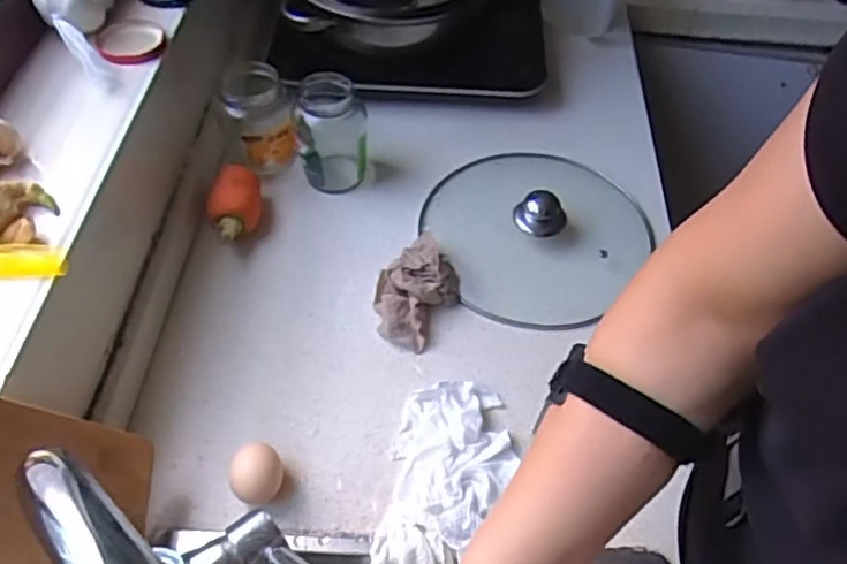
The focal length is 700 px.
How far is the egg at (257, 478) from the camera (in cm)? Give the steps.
Endpoints: (257, 441), (257, 507)
Real size ≈ 5.6 cm
Size in pixels = 507 − 441 = 66 px
Depth = focal length × real size ÷ size in pixels = 700 × 5.6 ÷ 66 = 59.4 cm
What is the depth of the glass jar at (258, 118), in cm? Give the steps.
Endpoints: (238, 63), (287, 168)
Real size ≈ 13.2 cm
Size in pixels = √((287 − 238)² + (168 − 63)²) = 116 px
Depth = focal length × real size ÷ size in pixels = 700 × 13.2 ÷ 116 = 79.7 cm
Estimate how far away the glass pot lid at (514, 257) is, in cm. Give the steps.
Endpoints: (417, 234), (654, 234)
Real size ≈ 26.4 cm
Size in pixels = 654 − 417 = 237 px
Depth = focal length × real size ÷ size in pixels = 700 × 26.4 ÷ 237 = 78.0 cm
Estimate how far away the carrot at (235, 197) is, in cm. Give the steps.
Endpoints: (233, 163), (233, 241)
Real size ≈ 8.6 cm
Size in pixels = 241 − 163 = 78 px
Depth = focal length × real size ÷ size in pixels = 700 × 8.6 ÷ 78 = 77.2 cm
